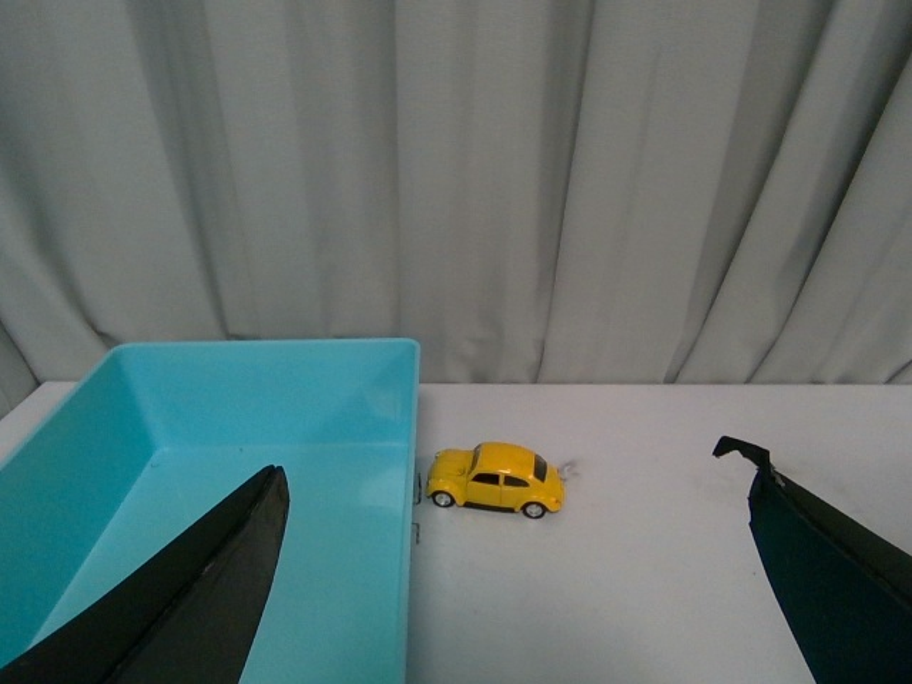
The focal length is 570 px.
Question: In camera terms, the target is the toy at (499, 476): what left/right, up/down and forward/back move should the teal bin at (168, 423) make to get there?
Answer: right by 27.8 centimetres, down by 3.0 centimetres and back by 6.4 centimetres

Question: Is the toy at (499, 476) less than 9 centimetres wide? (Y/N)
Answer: Y

